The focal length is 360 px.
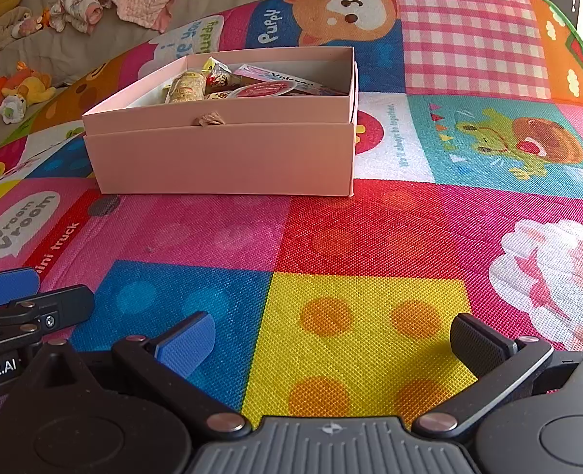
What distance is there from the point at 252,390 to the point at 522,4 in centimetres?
55.2

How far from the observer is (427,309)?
0.158 meters

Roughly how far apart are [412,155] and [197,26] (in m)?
0.380

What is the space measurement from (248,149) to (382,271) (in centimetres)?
11.2

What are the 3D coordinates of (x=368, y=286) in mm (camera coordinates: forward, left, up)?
(174, -38, -24)

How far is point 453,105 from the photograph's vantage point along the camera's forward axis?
34.6cm

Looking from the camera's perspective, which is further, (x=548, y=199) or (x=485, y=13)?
(x=485, y=13)

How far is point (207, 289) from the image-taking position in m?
0.180

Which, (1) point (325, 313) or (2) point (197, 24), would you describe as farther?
(2) point (197, 24)

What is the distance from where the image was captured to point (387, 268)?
0.601 ft

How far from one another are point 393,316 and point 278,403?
0.066 m

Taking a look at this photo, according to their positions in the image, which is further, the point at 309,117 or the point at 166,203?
the point at 166,203

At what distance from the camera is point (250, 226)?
0.218 m

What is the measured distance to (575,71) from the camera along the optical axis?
1.093 feet

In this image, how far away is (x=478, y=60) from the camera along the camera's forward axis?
0.360 m

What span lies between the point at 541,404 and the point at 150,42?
59.7cm

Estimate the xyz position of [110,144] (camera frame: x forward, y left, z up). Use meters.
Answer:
(0.234, 0.133, 0.066)

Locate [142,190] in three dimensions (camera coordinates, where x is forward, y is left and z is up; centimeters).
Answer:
(25.5, 11.2, 3.4)

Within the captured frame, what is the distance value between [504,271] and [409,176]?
10.7 cm

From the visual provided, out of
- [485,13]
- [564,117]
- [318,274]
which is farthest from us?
[485,13]

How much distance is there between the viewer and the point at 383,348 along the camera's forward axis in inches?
5.74

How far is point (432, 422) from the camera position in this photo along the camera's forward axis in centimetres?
5.5

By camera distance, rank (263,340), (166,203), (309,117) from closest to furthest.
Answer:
(263,340) < (309,117) < (166,203)
